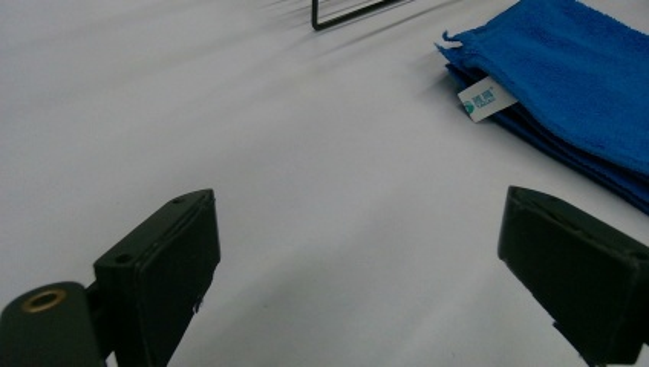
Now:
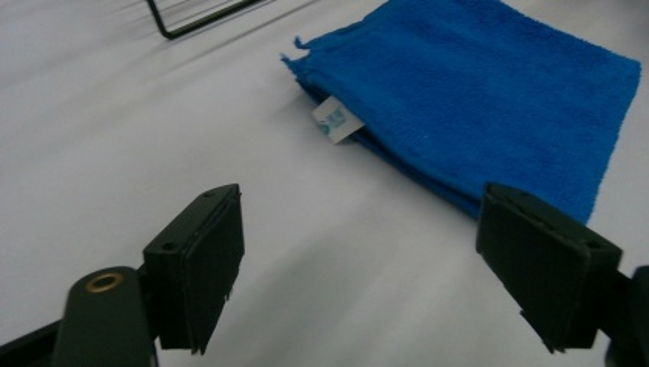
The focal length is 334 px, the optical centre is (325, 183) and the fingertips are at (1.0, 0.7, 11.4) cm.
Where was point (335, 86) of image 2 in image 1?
[494, 68]
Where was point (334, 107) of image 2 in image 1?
[485, 88]
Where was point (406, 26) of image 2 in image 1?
[525, 32]
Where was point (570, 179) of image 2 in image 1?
out of view
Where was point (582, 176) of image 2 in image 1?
out of view
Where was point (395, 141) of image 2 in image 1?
[544, 117]
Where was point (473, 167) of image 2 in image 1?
[616, 142]
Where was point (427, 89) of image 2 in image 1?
[555, 82]
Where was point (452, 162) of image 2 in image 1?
[596, 138]
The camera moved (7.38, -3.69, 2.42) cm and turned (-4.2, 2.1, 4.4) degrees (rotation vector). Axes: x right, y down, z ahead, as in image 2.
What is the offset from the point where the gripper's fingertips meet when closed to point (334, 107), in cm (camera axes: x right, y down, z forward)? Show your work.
Match in image 1: (485, 88)
Lens distortion: small
With the camera's turn undone = (485, 88) rotated by (4.2, -2.1, -4.4) degrees = (465, 51)
Shift in x = 465 - 334 = 131 px
Pixels from centre = 465 - 325 = 140 px
Depth = (focal length × move right - pixels from centre × move ahead) / shift = (334 × 7.38 - 140 × 2.42) / 131 = (2464.92 - 338.8) / 131 = 2126.12 / 131 = 16.2 cm
Right of the camera = (x - centre x) × depth / focal length = (334 - 325) × 16.2 / 334 = 0.4 cm
Down from the camera = (y - centre y) × depth / focal length = (107 - 183) × 16.2 / 334 = -3.7 cm
Offset = (right, down, depth) - fingertips = (0.4, -3.7, 16.2) - (1.0, 0.7, 11.4) = (-0.6, -4.4, 4.8) cm
Would the fingertips close on that exact spot? no
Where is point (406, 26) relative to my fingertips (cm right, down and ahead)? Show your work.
Match in image 1: (525, 32)
Lens distortion: small
With the camera's turn undone = (525, 32) rotated by (4.2, -2.1, -4.4) degrees = (503, -10)
Shift in x = 503 - 406 = 97 px
Pixels from centre = 503 - 325 = 178 px
Depth = (focal length × move right - pixels from centre × move ahead) / shift = (334 × 7.38 - 178 × 2.42) / 97 = (2464.92 - 430.76) / 97 = 2034.16 / 97 = 21.0 cm
Right of the camera = (x - centre x) × depth / focal length = (406 - 325) × 21.0 / 334 = 5.1 cm
Down from the camera = (y - centre y) × depth / focal length = (26 - 183) × 21.0 / 334 = -9.9 cm
Offset = (right, down, depth) - fingertips = (5.1, -9.9, 21.0) - (1.0, 0.7, 11.4) = (4.1, -10.6, 9.6) cm
Would the fingertips close on that exact spot? no
